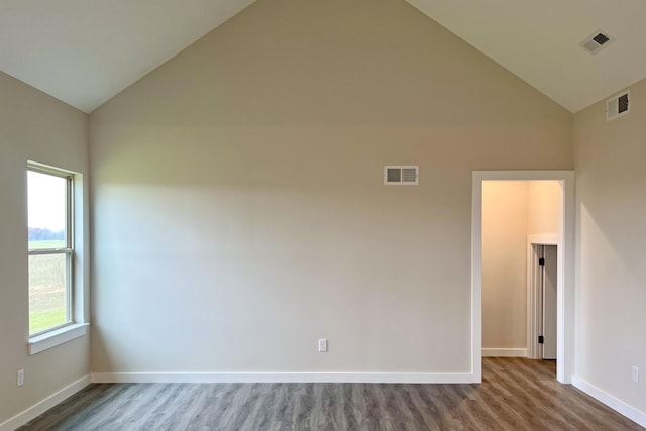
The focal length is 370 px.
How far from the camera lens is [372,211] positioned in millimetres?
3898

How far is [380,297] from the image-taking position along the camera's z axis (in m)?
3.89

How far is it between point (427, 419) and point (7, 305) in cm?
353

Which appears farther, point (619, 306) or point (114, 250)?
point (114, 250)

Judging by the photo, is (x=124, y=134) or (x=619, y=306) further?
(x=124, y=134)

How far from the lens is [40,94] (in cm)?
324

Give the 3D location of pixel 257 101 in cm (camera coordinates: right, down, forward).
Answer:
(-70, -122, 391)

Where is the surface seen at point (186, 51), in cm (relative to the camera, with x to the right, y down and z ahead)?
(-146, -175, 390)

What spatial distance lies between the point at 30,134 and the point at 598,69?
493cm

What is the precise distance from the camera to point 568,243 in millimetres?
3846

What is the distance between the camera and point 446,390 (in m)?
3.67

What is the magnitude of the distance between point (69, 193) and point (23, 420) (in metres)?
2.07

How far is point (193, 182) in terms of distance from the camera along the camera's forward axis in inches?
153

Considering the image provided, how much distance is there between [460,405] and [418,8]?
3.96 m

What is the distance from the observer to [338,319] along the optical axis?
3.88 m

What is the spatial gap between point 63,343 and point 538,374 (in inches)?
195

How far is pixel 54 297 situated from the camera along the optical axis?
3.56m

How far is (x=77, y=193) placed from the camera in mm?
3779

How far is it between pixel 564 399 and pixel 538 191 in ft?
7.55

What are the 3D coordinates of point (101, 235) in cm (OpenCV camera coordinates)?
(-236, 21, 388)
